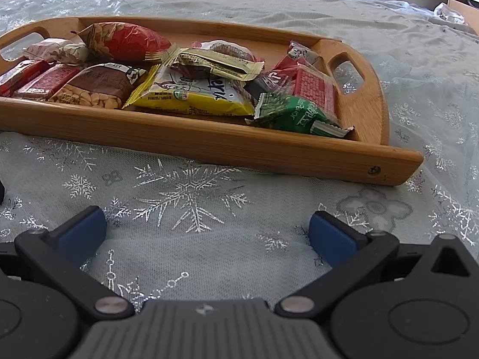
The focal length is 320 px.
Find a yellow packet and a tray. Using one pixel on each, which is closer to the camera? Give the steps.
Yellow packet: pixel (165, 89), depth ≈ 21.5 cm
Tray: pixel (365, 158), depth ≈ 16.5 cm
Compare the depths: 16.5 < 21.5
Closer: tray
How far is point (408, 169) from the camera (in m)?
0.163
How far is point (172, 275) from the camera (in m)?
0.120
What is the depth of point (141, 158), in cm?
18.2
